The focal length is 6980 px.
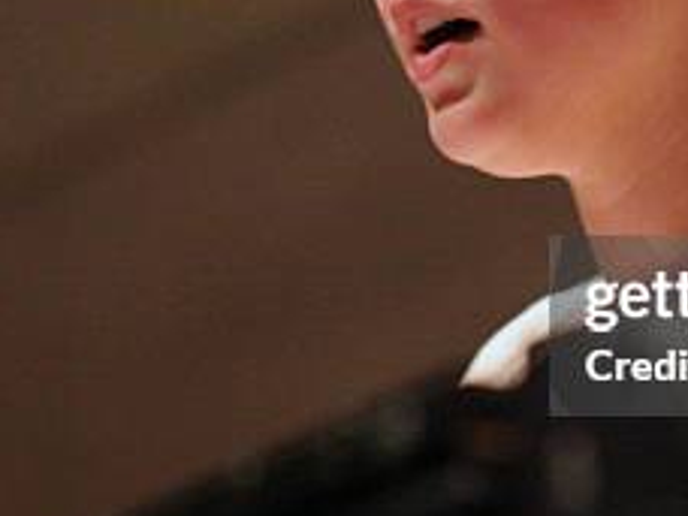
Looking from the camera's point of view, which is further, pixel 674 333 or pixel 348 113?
pixel 348 113

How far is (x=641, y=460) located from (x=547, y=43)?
2815 millimetres

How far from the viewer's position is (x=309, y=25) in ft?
29.5

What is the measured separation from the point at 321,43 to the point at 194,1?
226 millimetres

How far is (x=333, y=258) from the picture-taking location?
29.3 feet

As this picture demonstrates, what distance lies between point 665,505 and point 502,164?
278 cm

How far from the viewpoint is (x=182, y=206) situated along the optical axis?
30.0 feet

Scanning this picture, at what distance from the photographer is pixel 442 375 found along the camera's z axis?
217cm

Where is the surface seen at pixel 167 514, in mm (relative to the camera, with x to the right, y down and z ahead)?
(-56, 81, 2209)

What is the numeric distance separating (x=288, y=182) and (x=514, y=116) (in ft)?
13.8

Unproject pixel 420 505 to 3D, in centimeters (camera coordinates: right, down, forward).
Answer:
(2, 7, 209)

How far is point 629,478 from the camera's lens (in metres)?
2.04

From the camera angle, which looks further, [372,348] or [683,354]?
[372,348]

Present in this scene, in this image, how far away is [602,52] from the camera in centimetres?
488

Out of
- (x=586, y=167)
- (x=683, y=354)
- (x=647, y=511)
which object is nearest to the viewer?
(x=647, y=511)

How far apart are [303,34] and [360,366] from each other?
51 centimetres

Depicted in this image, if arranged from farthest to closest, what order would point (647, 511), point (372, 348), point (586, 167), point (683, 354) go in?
point (372, 348), point (586, 167), point (683, 354), point (647, 511)

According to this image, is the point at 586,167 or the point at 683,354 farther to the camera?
the point at 586,167

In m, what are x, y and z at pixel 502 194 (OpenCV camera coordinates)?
(0.20, -0.08, 8.59)

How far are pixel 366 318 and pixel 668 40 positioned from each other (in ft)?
12.7

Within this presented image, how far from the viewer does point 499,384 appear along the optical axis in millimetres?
2308

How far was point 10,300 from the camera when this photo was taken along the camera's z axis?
9.30m

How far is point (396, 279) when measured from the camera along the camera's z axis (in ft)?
28.7
